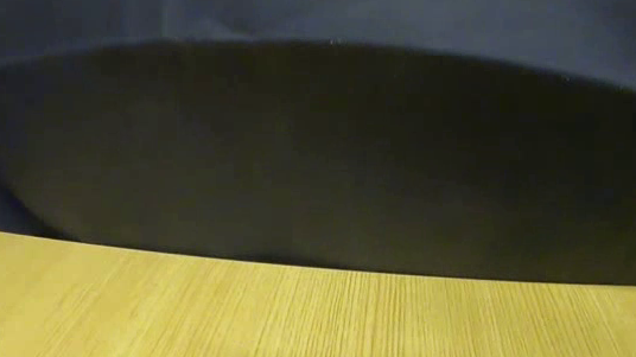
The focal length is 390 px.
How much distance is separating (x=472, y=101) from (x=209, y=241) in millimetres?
193

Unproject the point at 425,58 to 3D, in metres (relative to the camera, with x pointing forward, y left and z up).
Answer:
(0.157, -0.043, 0.062)

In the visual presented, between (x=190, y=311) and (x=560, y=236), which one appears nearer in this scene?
(x=560, y=236)

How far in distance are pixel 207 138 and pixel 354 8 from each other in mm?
108

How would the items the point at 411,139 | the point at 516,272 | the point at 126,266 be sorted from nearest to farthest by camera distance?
the point at 411,139, the point at 516,272, the point at 126,266

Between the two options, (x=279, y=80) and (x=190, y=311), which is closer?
(x=279, y=80)

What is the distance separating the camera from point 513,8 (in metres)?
0.133

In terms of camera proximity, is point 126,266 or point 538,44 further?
point 126,266

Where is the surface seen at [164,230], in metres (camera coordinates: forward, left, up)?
(0.260, 0.114, -0.036)

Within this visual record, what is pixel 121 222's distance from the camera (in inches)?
10.50

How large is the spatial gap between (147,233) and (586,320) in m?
0.317

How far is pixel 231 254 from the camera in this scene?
258 mm

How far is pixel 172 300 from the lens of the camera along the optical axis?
0.236 m

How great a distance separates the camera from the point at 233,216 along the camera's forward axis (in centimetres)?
23.6

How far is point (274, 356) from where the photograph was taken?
191 millimetres

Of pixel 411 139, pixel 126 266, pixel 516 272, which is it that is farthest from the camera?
pixel 126 266

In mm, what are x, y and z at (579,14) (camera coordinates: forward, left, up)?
(123, -102, 89)

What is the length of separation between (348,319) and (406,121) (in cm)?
13.2

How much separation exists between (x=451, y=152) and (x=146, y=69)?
175mm

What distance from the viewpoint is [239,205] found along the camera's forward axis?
0.230 meters

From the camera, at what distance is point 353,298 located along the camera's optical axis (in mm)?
225

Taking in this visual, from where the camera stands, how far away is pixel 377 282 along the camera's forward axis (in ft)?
0.765

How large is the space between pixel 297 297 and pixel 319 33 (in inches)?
6.76
